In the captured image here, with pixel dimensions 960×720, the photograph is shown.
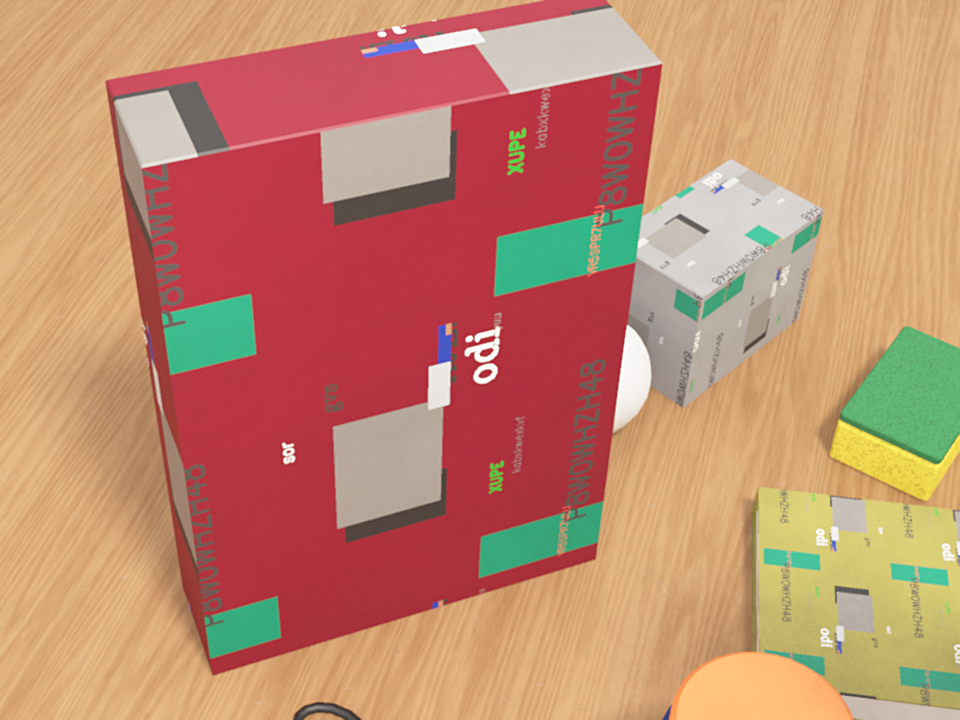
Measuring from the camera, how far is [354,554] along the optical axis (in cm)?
68.4

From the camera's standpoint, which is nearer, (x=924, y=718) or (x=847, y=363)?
(x=924, y=718)

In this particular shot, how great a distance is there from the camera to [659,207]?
838mm

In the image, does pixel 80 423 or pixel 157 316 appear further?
pixel 80 423

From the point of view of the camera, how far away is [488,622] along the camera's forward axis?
73.0cm

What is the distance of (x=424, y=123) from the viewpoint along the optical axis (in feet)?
1.777

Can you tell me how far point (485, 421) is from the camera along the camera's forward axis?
0.659 meters

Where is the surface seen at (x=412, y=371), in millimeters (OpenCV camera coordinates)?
(-27, 5, 622)

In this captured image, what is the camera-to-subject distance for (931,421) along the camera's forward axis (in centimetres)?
79.1

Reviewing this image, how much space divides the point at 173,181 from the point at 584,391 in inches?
8.91

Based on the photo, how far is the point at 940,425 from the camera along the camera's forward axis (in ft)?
2.590

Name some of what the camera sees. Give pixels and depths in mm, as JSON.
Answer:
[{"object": "box", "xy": [719, 276], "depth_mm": 797}]

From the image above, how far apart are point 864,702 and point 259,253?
0.343 m

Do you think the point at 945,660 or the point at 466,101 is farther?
the point at 945,660

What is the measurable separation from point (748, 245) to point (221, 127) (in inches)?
14.61

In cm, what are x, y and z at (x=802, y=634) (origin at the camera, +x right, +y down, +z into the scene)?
(14.7, 12.5, 70.7)

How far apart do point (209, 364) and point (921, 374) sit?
41.2 cm

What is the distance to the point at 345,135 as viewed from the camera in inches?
20.94
